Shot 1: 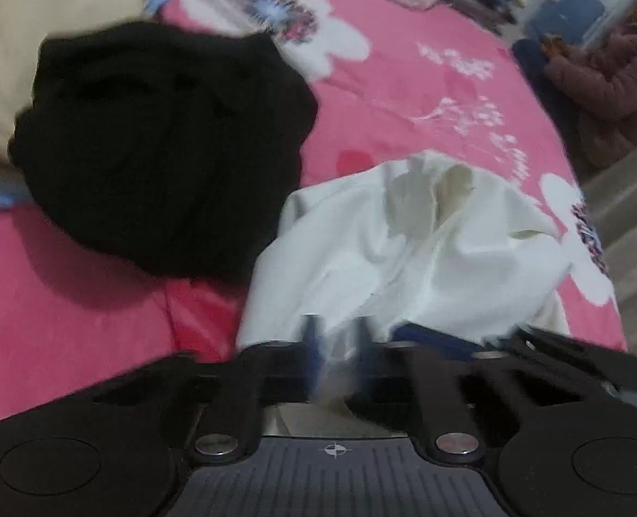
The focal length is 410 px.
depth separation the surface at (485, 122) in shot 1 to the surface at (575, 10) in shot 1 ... 0.73 meters
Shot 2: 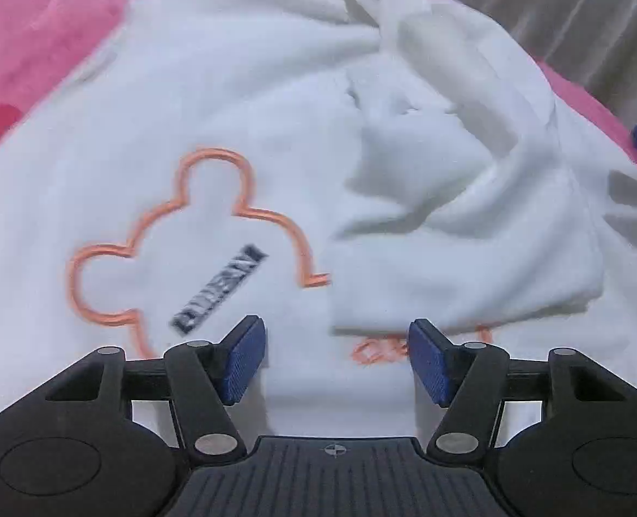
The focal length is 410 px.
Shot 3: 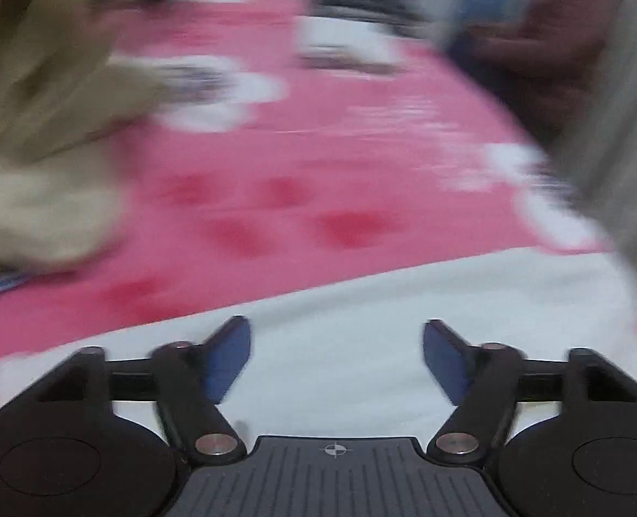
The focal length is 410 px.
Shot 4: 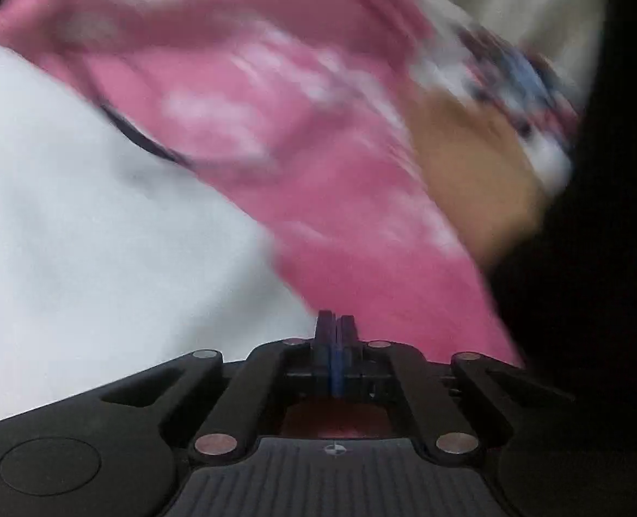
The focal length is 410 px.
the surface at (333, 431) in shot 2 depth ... 0.14 meters
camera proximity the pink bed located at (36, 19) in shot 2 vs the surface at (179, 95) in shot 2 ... The surface at (179, 95) in shot 2
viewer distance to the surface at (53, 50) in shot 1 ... 0.17 meters
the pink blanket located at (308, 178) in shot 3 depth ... 0.39 meters
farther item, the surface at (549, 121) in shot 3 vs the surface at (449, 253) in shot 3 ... The surface at (549, 121) in shot 3
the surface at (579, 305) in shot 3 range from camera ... 0.31 meters
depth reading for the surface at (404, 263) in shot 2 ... 0.17 meters
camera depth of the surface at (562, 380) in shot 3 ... 0.08 meters
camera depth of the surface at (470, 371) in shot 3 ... 0.10 meters
